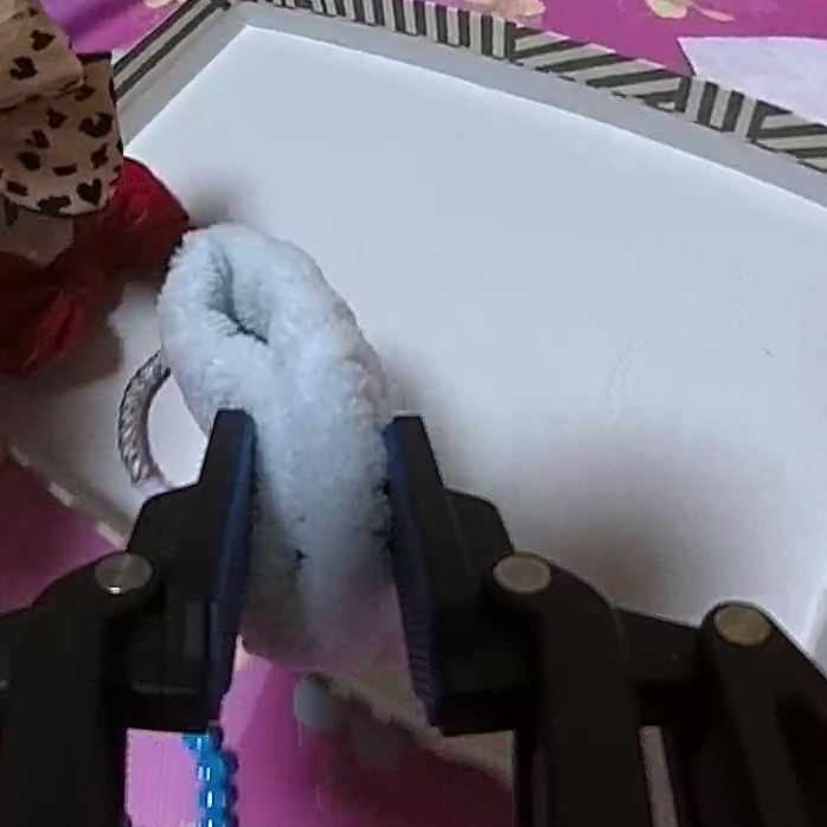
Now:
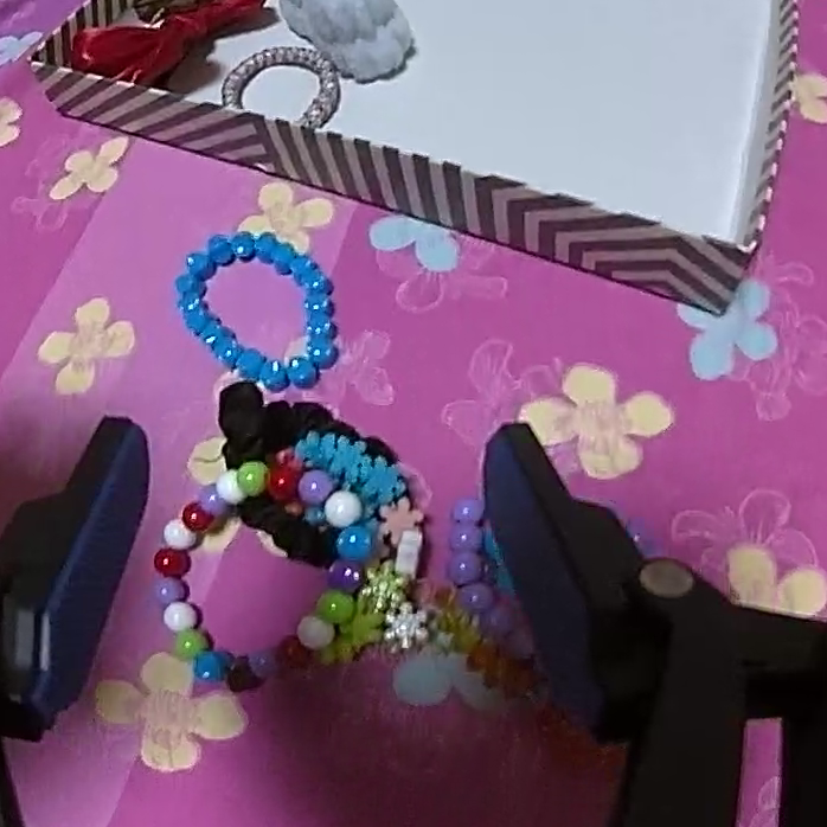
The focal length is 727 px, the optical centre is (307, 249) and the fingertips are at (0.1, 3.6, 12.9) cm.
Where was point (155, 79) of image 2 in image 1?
[30, 372]
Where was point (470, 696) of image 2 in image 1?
out of view
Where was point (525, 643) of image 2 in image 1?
out of view
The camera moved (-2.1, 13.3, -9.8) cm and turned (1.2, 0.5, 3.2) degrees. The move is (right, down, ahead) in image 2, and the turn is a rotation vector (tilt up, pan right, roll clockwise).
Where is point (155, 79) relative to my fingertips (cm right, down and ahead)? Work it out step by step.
Same point in image 1: (30, 372)
Lens distortion: noticeable, but triangulation still works here
With the camera's turn undone = (30, 372) rotated by (-1.2, -0.5, -3.2) degrees = (29, 404)
Parallax in y = 404 − 79 = 325 px
Pixels from centre = 404 − 249 = 155 px
Depth = (focal length × move down − pixels from centre × move ahead) / parallax = (727 × 13.3 − 155 × (-9.8)) / 325 = (9669.1 − (-1519)) / 325 = 11188.1 / 325 = 34.4 cm
Right of the camera ≈ -7.5 cm
Down from the camera ≈ -8.4 cm
From the fingertips = (right, down, depth) − fingertips = (-7.5, -8.4, 34.4) − (0.1, 3.6, 12.9) = (-7.6, -12.0, 21.5) cm
Between the fingers? no
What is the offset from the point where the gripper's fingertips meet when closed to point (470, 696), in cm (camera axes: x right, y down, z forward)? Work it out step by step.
Same point in image 1: out of view, so can't triangulate
Estimated depth ≈ 16.5 cm
Right of the camera ≈ 4.4 cm
Down from the camera ≈ 12.0 cm
From the fingertips = (right, down, depth) − fingertips = (4.4, 12.0, 16.5) − (0.1, 3.6, 12.9) = (4.3, 8.4, 3.6) cm
Between the fingers? no
